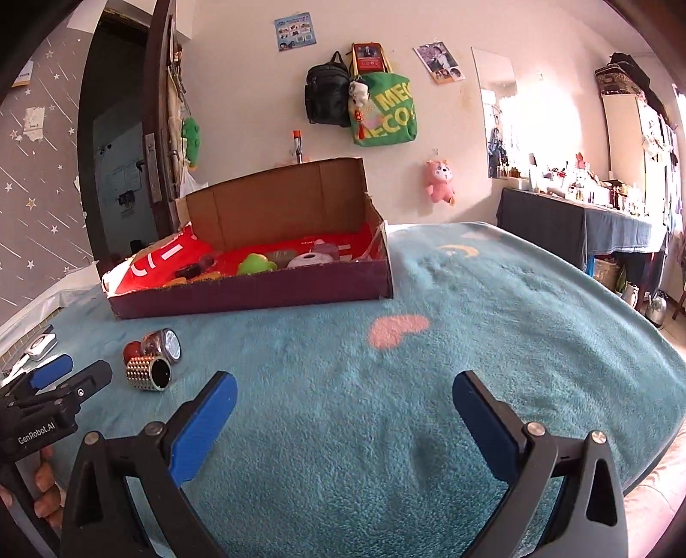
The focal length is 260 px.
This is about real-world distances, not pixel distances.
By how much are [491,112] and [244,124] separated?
54.87 inches

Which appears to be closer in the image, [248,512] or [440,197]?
[248,512]

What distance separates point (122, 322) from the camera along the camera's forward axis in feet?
0.83

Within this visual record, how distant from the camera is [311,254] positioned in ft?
0.96

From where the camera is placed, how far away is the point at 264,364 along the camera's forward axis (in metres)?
0.17

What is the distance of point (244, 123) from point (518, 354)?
1.52 m

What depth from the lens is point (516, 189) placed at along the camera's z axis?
117.0 centimetres

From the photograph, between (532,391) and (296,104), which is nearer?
(532,391)

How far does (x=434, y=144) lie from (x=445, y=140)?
7.3 cm

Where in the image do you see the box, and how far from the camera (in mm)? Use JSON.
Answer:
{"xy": [257, 294], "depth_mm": 233}

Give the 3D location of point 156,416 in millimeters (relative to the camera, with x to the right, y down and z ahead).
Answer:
(-121, 76, 125)

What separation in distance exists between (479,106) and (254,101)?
1244 mm

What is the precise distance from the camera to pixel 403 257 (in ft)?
1.10

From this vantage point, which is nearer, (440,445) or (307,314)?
(440,445)

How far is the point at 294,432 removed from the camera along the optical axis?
11.8cm

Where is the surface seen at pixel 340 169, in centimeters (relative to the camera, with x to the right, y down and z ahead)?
(-0.6, -21.7, 40.7)

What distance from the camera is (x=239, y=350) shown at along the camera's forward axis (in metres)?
0.19

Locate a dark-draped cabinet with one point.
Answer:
(600, 223)

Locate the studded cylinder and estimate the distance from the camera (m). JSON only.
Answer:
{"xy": [148, 374], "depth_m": 0.135}

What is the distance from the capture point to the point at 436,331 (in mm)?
181
